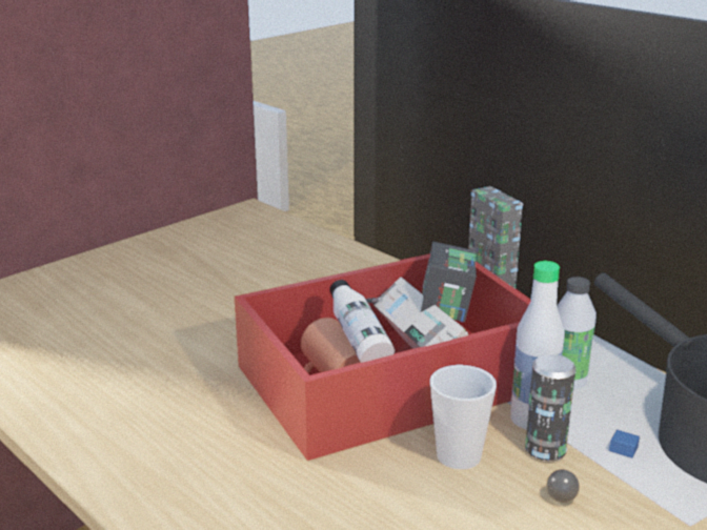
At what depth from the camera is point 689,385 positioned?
1.309 metres

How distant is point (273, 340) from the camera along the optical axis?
126.4 cm

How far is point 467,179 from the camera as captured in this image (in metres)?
2.027

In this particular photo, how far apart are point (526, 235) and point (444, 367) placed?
755mm

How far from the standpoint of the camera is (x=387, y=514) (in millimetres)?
1129

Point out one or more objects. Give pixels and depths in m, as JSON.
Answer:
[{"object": "ball", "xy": [563, 486], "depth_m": 1.128}, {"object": "bottle", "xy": [359, 323], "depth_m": 1.280}, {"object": "block", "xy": [624, 444], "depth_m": 1.223}, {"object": "cup", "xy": [461, 414], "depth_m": 1.162}]

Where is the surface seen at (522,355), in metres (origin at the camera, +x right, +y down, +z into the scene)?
(0.222, 0.120, 1.248)

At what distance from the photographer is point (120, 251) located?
1.815 metres

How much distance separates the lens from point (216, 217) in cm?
197.2

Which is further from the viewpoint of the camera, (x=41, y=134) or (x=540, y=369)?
(x=41, y=134)

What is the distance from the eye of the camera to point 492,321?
1453 mm

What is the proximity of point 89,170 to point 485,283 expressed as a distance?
2.594ft

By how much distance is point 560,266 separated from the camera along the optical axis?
6.279 feet

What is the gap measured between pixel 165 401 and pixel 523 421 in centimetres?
50.2

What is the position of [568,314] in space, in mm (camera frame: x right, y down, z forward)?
(301, 70, 1332)

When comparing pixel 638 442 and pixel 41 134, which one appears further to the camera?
pixel 41 134

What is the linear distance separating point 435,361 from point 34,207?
0.858 m
